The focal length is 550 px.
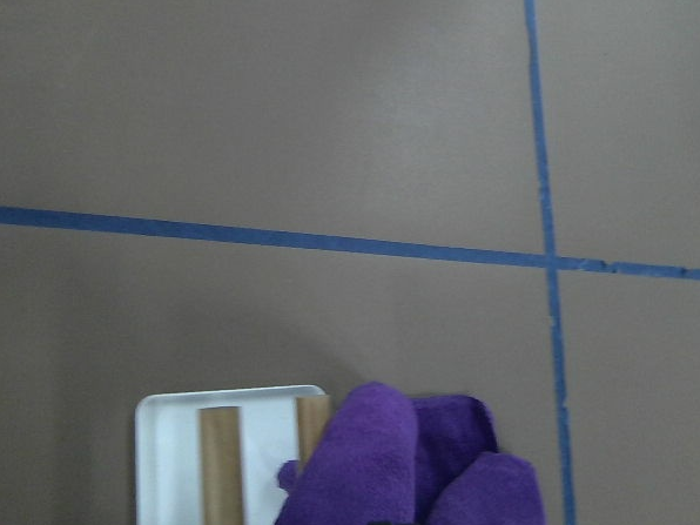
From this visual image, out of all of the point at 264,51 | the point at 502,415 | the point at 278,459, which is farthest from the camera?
the point at 264,51

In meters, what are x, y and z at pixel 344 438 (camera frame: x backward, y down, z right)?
(-0.251, 0.081, -0.002)

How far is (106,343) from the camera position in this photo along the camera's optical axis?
0.981ft

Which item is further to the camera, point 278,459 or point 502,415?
point 502,415

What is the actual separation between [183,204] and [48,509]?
0.571ft

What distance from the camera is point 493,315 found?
0.329 metres

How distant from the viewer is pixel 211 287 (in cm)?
31.2

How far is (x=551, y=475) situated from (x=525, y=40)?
0.282 metres

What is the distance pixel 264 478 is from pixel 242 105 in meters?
0.219

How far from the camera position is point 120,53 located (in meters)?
0.337

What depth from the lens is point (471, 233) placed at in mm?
337

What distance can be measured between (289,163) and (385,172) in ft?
0.195

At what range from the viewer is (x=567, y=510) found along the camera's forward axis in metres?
0.314

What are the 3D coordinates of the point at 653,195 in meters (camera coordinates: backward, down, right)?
(-0.360, -0.044, 0.201)

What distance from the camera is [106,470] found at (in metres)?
0.284

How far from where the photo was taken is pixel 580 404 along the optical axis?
32.7 cm

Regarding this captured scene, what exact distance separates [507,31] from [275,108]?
170mm

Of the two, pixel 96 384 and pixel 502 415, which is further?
pixel 502 415

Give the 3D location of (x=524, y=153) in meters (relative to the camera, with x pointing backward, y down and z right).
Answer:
(-0.354, -0.071, 0.113)

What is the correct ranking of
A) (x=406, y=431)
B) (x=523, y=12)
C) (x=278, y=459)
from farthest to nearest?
(x=523, y=12) > (x=278, y=459) > (x=406, y=431)

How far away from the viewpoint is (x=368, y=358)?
0.313m

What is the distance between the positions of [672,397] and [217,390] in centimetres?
27.4
